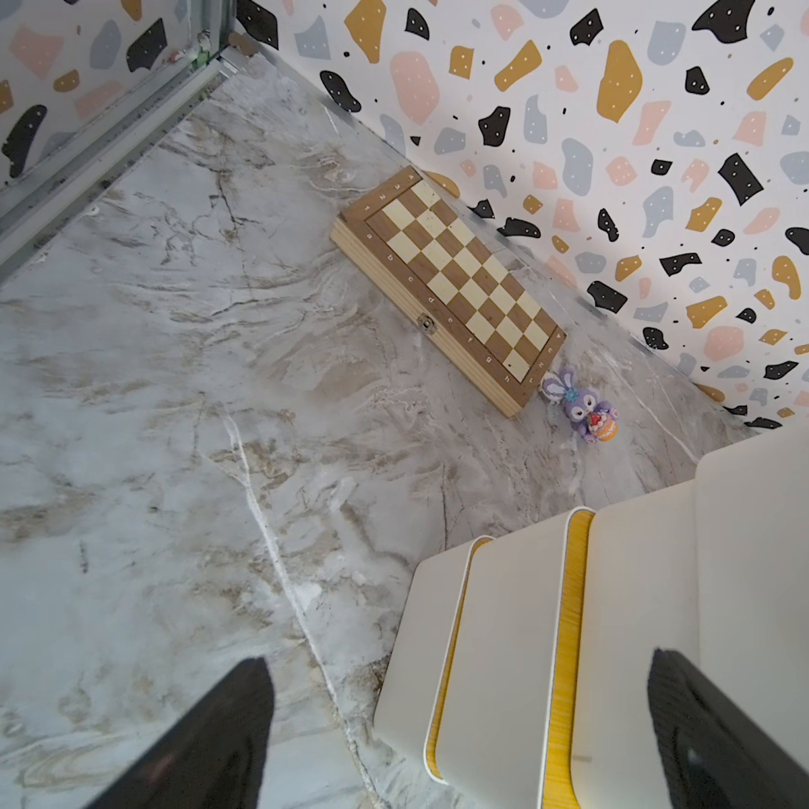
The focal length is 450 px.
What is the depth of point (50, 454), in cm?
27.5
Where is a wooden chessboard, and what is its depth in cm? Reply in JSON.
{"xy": [402, 234], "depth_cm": 43.4}
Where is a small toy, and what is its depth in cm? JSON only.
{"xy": [591, 414], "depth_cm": 48.9}
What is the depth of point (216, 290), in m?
0.358
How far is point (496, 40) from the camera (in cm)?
42.9
